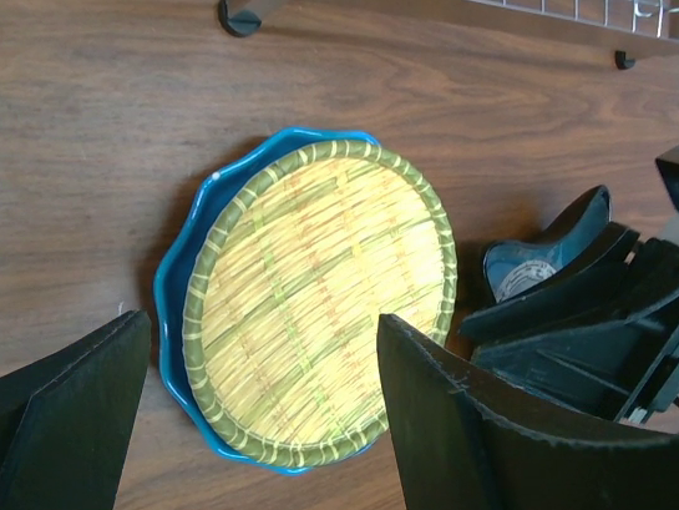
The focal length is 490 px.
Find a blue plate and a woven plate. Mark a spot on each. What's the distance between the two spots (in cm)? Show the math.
Blue plate: pixel (222, 186), depth ≈ 24.0 cm
Woven plate: pixel (335, 238), depth ≈ 26.5 cm
Offset in the image plane ≈ 6.4 cm
Depth offset = 26.5 − 24.0 = 2.5 cm
Total distance = √(offset in the image plane² + depth offset²) = √(6.4² + 2.5²) = 6.9 cm
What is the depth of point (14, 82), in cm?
21.4
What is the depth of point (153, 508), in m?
0.26
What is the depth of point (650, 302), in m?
0.24
